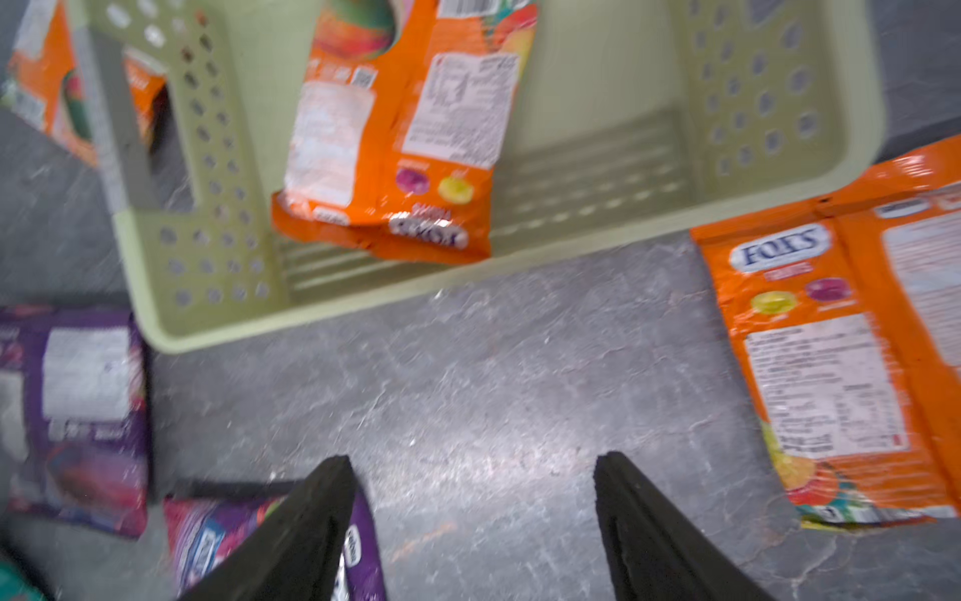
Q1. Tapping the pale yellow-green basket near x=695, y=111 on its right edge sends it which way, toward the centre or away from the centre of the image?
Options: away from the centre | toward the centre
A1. toward the centre

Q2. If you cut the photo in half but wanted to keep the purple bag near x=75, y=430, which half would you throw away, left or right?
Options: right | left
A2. right

